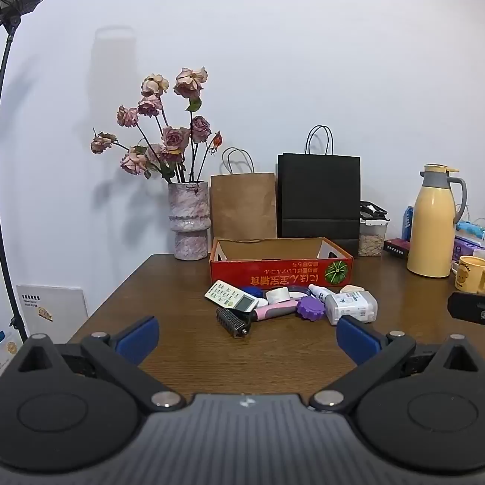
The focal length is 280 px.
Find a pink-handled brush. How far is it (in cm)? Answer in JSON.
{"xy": [250, 317], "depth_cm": 47.3}
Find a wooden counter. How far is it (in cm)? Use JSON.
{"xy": [183, 358], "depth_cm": 38.1}
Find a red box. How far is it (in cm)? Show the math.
Location: (282, 270)
Edges: (209, 263), (353, 263)
Size in pixels = 353 - 209 = 144 px
Physical size ≈ 33.3 cm
Depth = focal length · physical size / size in pixels = 280 · 33.3 / 144 = 64.8 cm
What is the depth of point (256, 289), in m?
0.590
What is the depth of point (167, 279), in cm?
69.7
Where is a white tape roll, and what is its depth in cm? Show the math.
Location: (278, 296)
Edges: (266, 298), (288, 292)
Size in pixels = √((288 - 266)² + (298 - 292)²) = 23 px
Physical size ≈ 4.4 cm
Depth = focal length · physical size / size in pixels = 280 · 4.4 / 23 = 53.6 cm
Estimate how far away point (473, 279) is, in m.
0.524
